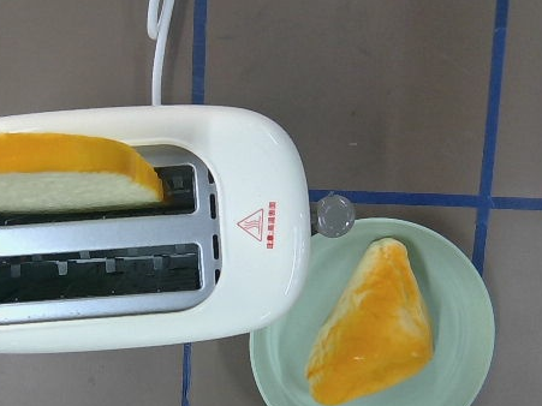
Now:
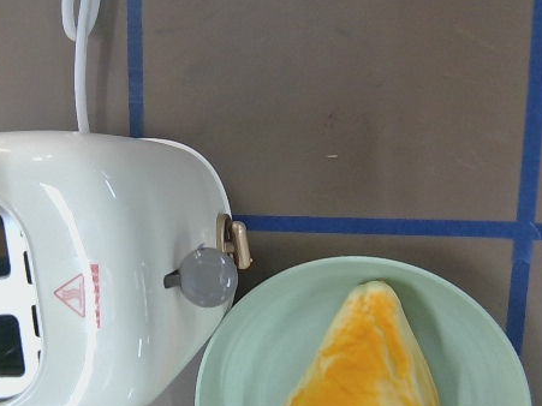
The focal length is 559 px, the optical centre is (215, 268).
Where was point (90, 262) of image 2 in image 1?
[269, 200]
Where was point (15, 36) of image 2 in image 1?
[90, 30]
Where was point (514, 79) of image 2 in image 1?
[479, 94]
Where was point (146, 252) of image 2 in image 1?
[304, 195]
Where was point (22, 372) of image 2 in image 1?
[199, 287]
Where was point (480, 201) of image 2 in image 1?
[455, 180]
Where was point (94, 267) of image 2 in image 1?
[272, 204]
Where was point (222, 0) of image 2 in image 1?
[273, 18]
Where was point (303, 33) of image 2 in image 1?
[334, 49]
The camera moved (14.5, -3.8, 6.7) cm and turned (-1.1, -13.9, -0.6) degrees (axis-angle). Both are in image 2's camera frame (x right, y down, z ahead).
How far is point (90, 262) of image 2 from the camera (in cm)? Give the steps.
Match in image 1: (269, 200)
Lens distortion: small
With the camera's turn undone = (269, 200) rotated by (1.1, 13.9, 0.6) degrees = (413, 186)
Parallax in x = 413 − 90 = 323 px
Pixels from centre = 413 − 215 = 198 px
Depth = (focal length × move right − pixels from centre × move ahead) ÷ parallax = (559 × 14.5 − 198 × 6.7) ÷ 323 = (8105.5 − 1326.6) ÷ 323 = 6778.9 ÷ 323 = 21.0 cm
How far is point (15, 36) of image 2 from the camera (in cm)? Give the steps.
Match in image 1: (90, 30)
Lens distortion: small
With the camera's turn undone = (90, 30) rotated by (1.1, 13.9, 0.6) degrees = (230, 22)
Parallax in x = 230 − 15 = 215 px
Pixels from centre = 230 − 215 = 15 px
Depth = (focal length × move right − pixels from centre × move ahead) ÷ parallax = (559 × 14.5 − 15 × 6.7) ÷ 215 = (8105.5 − 100.5) ÷ 215 = 8005 ÷ 215 = 37.2 cm
